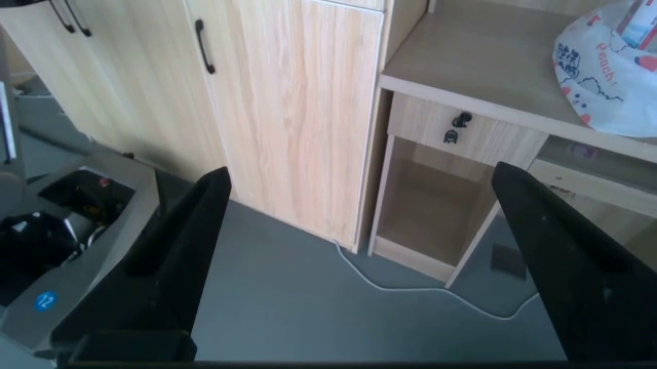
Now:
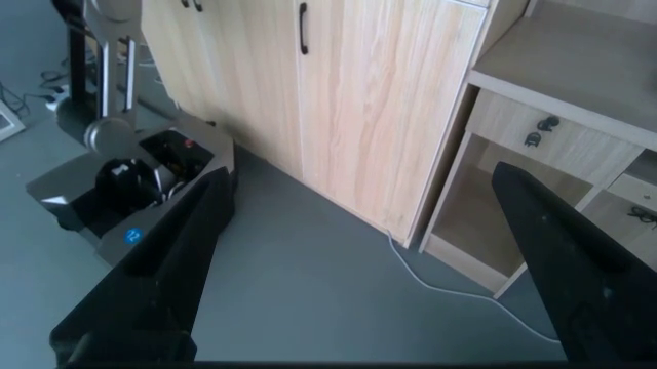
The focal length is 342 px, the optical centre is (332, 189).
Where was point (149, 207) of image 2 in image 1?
[66, 261]
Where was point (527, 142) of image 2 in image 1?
[446, 140]
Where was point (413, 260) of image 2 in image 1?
[363, 265]
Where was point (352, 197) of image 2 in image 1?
[292, 211]
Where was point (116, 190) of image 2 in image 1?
[22, 247]
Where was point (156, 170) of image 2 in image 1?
[66, 220]
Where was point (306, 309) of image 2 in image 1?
[261, 337]
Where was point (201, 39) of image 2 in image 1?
[98, 66]
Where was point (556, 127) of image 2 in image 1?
[470, 122]
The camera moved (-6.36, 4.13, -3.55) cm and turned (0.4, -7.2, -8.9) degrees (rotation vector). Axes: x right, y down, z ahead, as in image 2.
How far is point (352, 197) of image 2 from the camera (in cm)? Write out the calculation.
In image 1: (292, 211)
Lens distortion: small
With the camera's turn undone = (292, 211) rotated by (-0.4, 7.2, 8.9) degrees = (332, 210)
Disparity in x = 332 − 352 = -20 px
Pixels from centre = 332 − 332 = 0 px
Depth = (focal length × move right − pixels from centre × move ahead) / disparity = (342 × (-6.36) − 0 × (-3.55)) / (-20) = (-2175.12 − 0) / (-20) = -2175.12 / (-20) = 108.8 cm
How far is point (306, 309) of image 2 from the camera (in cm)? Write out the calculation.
In image 1: (261, 337)
Lens distortion: small
With the camera's turn undone = (261, 337) rotated by (-0.4, 7.2, 8.9) degrees = (283, 327)
Disparity in x = 283 − 306 = -23 px
Pixels from centre = 283 − 332 = -49 px
Depth = (focal length × move right − pixels from centre × move ahead) / disparity = (342 × (-6.36) − (-49) × (-3.55)) / (-23) = (-2175.12 − 173.95) / (-23) = -2349.07 / (-23) = 102.1 cm
